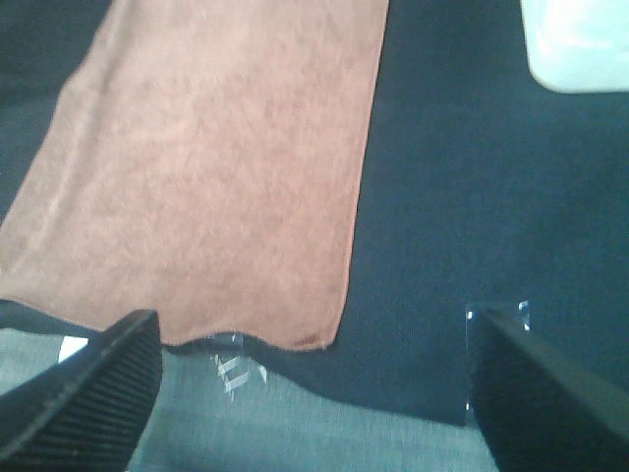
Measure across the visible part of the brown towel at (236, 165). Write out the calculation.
True span ≈ 31.2 cm
Edges: (45, 138), (359, 183)
Span in pixels = √((359 − 45)² + (183 − 138)²) = 317 px
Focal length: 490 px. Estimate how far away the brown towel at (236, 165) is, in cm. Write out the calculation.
Depth = focal length × true span ÷ span in pixels = 490 × 31.2 ÷ 317 = 48.2 cm
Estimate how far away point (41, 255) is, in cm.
43.6
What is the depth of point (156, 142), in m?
0.47
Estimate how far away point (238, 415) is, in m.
0.37
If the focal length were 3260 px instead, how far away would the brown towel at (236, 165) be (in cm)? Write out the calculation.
Depth = focal length × true span ÷ span in pixels = 3260 × 31.2 ÷ 317 = 320.9 cm
